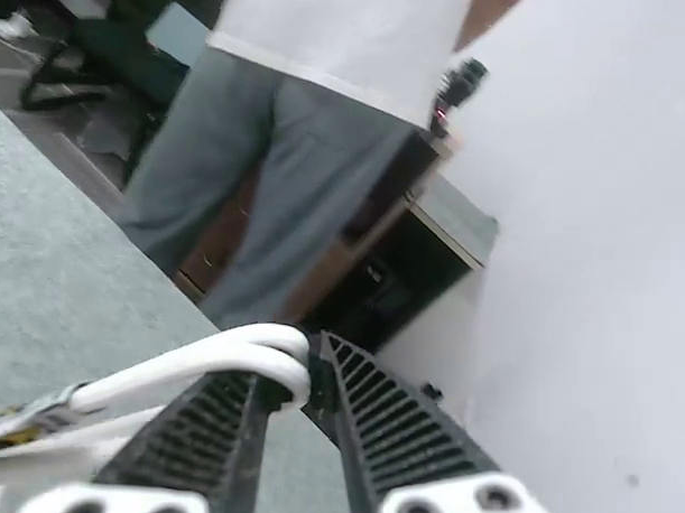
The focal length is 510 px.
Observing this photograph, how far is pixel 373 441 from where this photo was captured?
0.092 metres

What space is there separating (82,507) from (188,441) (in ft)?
0.074

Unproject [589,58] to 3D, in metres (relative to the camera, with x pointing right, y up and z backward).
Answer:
(0.801, 0.643, -1.665)

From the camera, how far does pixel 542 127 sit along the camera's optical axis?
1744 millimetres

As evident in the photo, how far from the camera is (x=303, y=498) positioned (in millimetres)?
501

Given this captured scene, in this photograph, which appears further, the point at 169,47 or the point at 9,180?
the point at 169,47

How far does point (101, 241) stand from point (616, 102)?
1604 millimetres

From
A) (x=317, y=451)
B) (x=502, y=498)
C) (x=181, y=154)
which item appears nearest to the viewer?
(x=502, y=498)

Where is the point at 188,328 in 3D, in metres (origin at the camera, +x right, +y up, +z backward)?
(-0.172, -0.081, -0.570)

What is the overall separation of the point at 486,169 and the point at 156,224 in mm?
1250

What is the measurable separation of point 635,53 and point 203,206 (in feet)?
4.706

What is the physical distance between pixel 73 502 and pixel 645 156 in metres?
1.754

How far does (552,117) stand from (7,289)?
169.4 cm

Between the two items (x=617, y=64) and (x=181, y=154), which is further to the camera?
(x=617, y=64)

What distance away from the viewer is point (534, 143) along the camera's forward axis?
175.8cm

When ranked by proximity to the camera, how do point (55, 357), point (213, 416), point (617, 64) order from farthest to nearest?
point (617, 64)
point (55, 357)
point (213, 416)

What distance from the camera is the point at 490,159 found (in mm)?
1840

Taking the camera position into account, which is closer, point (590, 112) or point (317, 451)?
point (317, 451)

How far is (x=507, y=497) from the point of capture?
0.076 meters

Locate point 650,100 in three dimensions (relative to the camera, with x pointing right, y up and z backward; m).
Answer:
(0.938, 0.476, -1.558)

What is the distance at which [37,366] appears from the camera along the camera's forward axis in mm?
431

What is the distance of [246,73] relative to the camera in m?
0.866

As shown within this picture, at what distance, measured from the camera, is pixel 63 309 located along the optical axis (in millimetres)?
486
